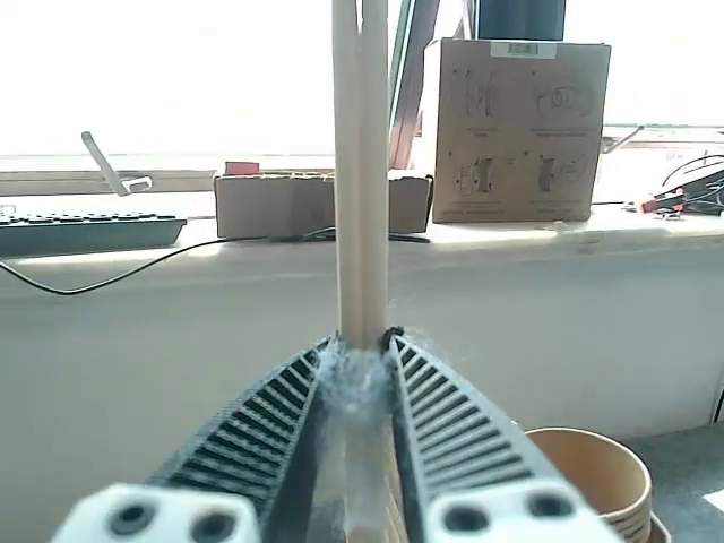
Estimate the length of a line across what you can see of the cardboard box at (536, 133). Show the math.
Actual span ≈ 17.8 cm
Edges: (437, 129), (601, 137)
Span in pixels = √((601 − 437)² + (137 − 129)²) = 164 px
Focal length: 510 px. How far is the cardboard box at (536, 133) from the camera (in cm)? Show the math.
Depth = focal length × actual span ÷ span in pixels = 510 × 17.8 ÷ 164 = 55.4 cm
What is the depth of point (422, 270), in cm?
49.5
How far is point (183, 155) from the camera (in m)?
0.721
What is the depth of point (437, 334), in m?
0.519
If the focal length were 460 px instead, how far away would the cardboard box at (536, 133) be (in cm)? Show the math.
Depth = focal length × actual span ÷ span in pixels = 460 × 17.8 ÷ 164 = 49.9 cm
